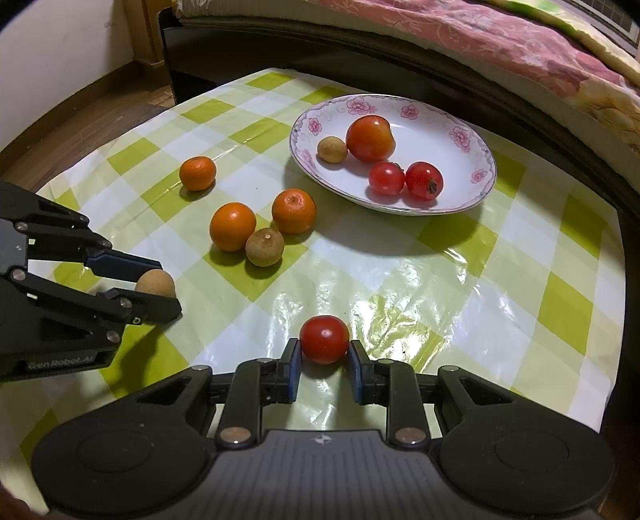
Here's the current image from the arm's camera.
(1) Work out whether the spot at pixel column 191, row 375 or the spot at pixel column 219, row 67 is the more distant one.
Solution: The spot at pixel column 219, row 67.
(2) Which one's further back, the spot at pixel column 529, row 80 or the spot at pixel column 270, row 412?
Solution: The spot at pixel column 529, row 80.
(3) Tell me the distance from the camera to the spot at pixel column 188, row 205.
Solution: Approximately 230mm.
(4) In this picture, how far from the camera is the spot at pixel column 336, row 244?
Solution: Approximately 209mm.
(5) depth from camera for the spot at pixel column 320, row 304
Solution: Approximately 185mm.
